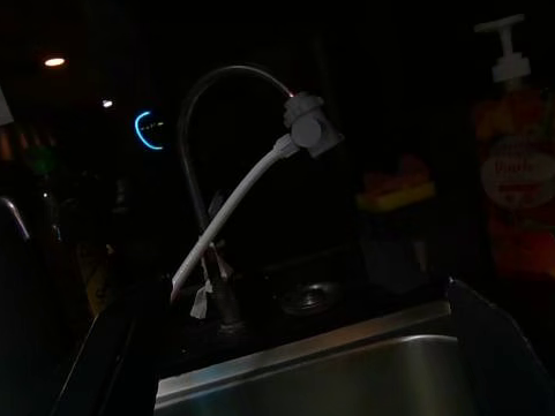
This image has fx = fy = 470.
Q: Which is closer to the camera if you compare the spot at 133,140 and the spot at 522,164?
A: spot at 522,164
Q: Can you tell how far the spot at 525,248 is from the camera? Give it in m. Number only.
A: 0.463
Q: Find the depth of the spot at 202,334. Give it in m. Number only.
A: 0.546
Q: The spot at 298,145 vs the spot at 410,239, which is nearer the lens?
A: spot at 298,145
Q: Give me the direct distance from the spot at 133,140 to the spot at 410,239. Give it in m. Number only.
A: 0.339
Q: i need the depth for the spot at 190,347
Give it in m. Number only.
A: 0.529
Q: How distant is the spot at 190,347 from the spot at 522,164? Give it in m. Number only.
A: 0.396
